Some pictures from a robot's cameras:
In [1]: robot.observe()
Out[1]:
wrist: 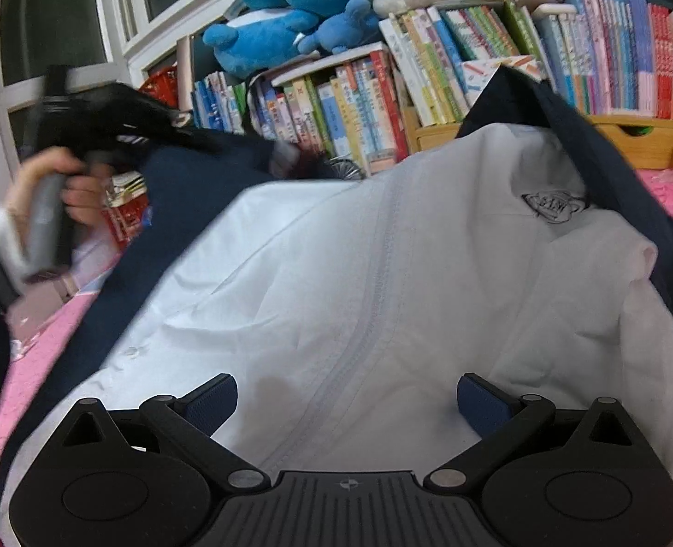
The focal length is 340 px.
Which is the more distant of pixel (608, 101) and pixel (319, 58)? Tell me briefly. Pixel (319, 58), it's more distant.
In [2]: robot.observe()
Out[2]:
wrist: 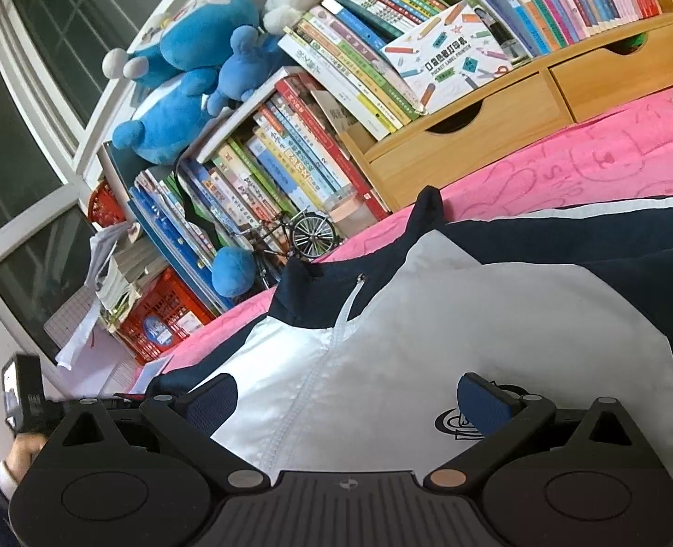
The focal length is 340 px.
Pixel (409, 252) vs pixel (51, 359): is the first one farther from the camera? No
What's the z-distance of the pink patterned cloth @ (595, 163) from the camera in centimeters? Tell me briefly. It's roughly 21.0 cm from the lens.
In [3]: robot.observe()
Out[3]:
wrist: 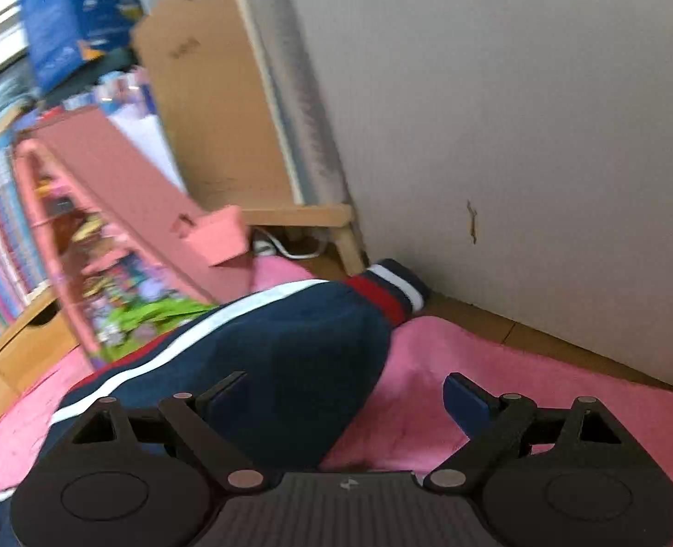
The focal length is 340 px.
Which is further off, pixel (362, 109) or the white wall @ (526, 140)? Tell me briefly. Pixel (362, 109), by depth.
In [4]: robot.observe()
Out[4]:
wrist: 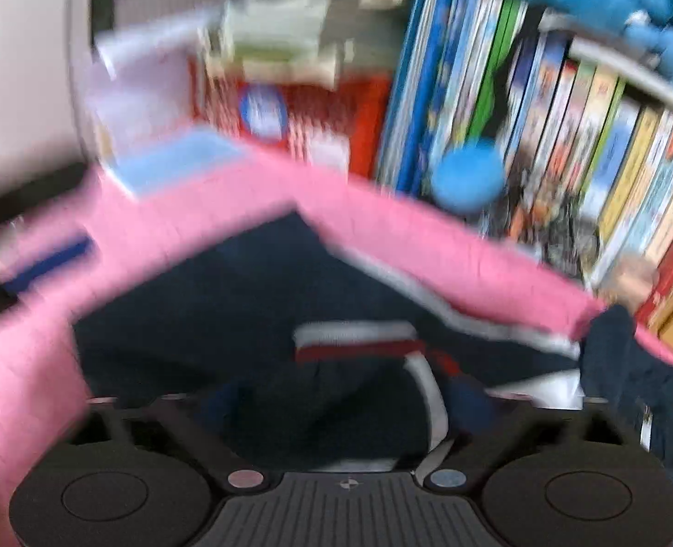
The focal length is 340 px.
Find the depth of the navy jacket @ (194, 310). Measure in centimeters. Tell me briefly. About 22.3 cm from the camera.
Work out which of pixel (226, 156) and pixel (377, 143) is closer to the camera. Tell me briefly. I'd say pixel (377, 143).
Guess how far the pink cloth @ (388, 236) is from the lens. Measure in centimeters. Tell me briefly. About 32.1 cm from the camera.
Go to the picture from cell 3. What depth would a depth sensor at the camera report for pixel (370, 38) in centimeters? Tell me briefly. Roughly 18.5 cm from the viewpoint.
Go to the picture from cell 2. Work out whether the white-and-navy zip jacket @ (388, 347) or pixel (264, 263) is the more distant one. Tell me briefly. Pixel (264, 263) is the farther one.
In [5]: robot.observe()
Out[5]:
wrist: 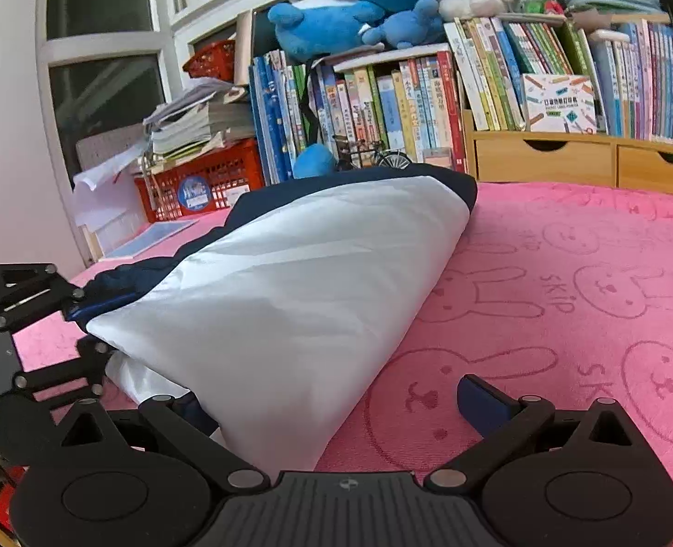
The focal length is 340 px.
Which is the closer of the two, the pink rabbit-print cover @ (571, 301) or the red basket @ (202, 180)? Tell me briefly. The pink rabbit-print cover is in front.
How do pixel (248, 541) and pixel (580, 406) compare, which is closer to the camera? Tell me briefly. Pixel (248, 541), by the look of it.
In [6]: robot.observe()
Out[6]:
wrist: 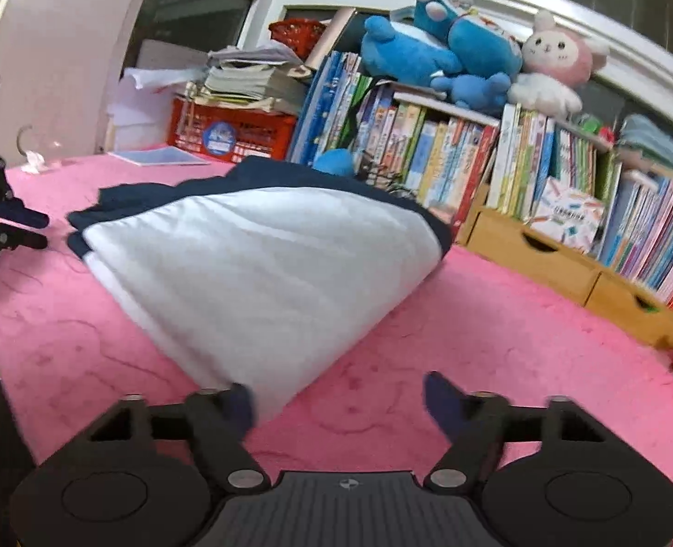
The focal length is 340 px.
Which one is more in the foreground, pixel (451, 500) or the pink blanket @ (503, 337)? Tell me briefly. Pixel (451, 500) is closest.
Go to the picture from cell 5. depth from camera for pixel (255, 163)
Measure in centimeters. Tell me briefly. 59.7 cm.
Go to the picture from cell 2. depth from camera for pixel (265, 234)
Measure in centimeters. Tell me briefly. Roughly 51.3 cm.
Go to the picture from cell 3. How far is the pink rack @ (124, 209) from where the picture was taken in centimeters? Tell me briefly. It's roughly 21.2 cm from the lens.
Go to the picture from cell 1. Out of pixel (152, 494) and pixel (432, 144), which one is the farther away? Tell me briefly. Looks like pixel (432, 144).
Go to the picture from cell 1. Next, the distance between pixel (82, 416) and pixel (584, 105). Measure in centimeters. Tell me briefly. The distance is about 60.4 cm.
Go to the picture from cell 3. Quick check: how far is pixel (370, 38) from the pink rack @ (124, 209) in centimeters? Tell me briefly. Close to 20.2 cm.
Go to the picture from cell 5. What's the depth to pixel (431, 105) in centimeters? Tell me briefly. About 50.8 cm from the camera.
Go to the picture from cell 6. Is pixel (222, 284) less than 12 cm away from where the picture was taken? No
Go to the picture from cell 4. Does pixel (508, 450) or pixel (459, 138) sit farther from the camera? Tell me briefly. Probably pixel (459, 138).
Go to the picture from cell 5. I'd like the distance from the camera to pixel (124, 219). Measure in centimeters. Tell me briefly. 69.6 cm.
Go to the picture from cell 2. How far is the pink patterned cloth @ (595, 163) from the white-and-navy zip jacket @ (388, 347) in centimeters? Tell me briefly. My estimate is 22.0 cm.
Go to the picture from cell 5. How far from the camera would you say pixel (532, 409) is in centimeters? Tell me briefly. It's 7.7 cm away.
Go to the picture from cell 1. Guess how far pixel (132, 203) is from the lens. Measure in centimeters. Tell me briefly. Somewhere near 66.3 cm.
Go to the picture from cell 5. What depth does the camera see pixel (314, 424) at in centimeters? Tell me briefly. About 12.0 cm from the camera.
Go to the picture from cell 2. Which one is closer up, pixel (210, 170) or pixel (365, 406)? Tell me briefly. That's pixel (365, 406).
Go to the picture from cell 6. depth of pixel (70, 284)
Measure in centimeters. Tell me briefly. Roughly 18.8 cm from the viewpoint.
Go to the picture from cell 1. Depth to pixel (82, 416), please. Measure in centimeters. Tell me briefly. Roughly 6.6 cm.
